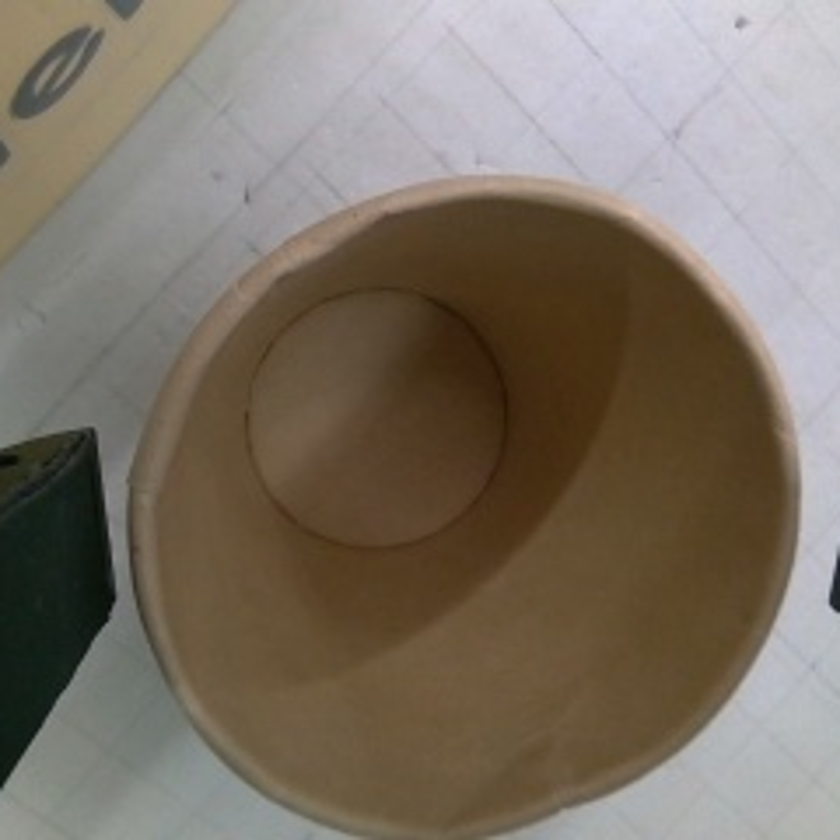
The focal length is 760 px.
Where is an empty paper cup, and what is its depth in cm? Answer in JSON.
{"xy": [460, 509], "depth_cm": 16.3}
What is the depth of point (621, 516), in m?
0.12
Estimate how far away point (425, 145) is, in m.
0.15
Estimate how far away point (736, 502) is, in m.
0.09
